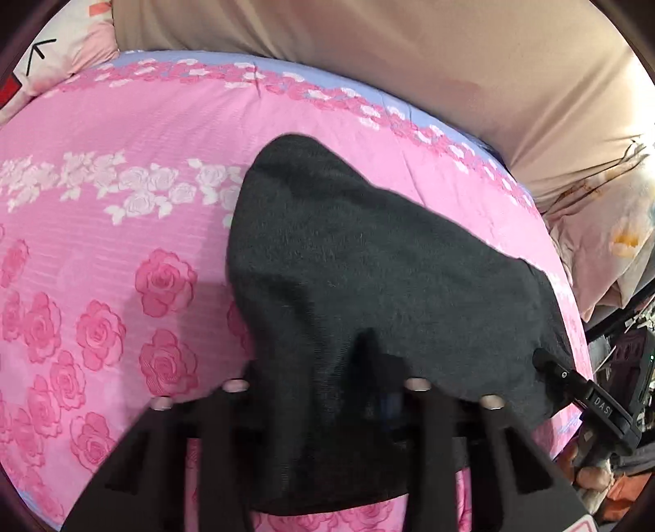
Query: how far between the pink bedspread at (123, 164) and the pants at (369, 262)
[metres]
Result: 0.206 m
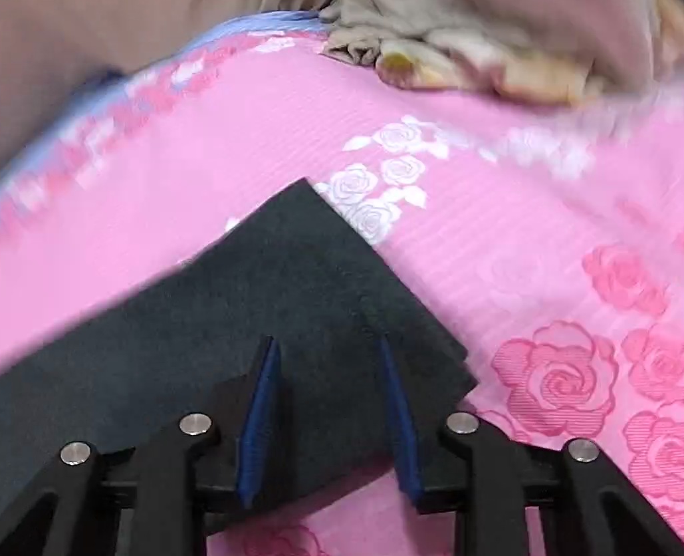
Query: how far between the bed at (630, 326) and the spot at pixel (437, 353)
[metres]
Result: 0.068 m
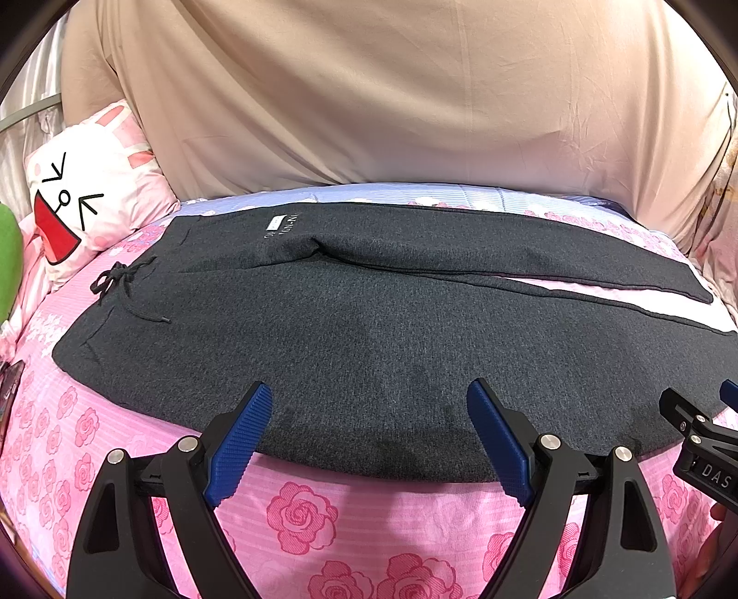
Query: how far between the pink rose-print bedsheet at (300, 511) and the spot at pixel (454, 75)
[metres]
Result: 0.480 m
